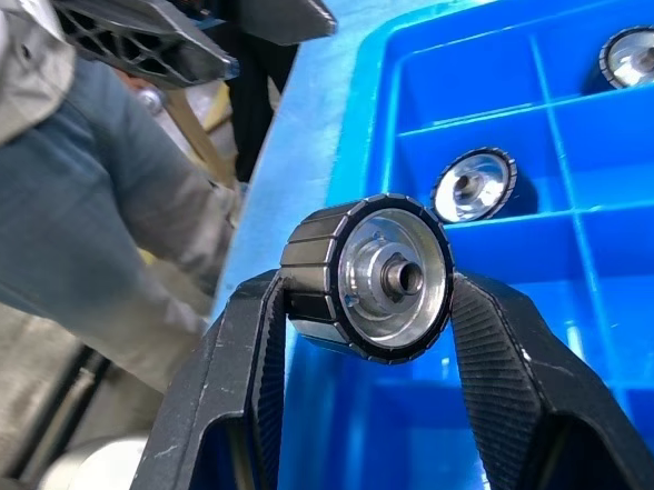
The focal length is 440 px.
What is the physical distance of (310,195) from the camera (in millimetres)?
200

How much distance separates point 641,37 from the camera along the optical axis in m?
0.16

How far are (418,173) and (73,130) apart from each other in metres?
0.45

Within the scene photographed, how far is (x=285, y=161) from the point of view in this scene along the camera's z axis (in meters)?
0.23

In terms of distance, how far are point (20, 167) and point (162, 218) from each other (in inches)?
10.17

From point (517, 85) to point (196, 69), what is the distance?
132 millimetres

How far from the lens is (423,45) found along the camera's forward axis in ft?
0.60

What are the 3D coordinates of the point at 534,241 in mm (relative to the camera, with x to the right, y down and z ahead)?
(62, -1, 131)

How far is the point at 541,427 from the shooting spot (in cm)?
6.0

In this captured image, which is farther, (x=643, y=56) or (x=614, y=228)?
(x=643, y=56)

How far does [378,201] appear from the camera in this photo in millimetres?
92

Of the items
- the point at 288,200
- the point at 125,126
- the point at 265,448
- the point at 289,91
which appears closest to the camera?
the point at 265,448

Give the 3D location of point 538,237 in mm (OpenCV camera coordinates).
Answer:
(63, -2, 130)

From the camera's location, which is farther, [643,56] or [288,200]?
[288,200]

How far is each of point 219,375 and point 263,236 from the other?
13.4 centimetres

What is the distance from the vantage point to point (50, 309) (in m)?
0.53

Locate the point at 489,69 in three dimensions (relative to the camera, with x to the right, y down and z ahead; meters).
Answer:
(0.068, -0.073, 0.182)

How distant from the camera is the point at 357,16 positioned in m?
0.31

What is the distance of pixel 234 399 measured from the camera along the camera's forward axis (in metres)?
0.06

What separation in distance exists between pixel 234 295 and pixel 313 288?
0.01 meters

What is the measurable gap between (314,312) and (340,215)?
0.02m

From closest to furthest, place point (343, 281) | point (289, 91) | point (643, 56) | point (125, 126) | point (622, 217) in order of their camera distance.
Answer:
point (343, 281)
point (622, 217)
point (643, 56)
point (289, 91)
point (125, 126)
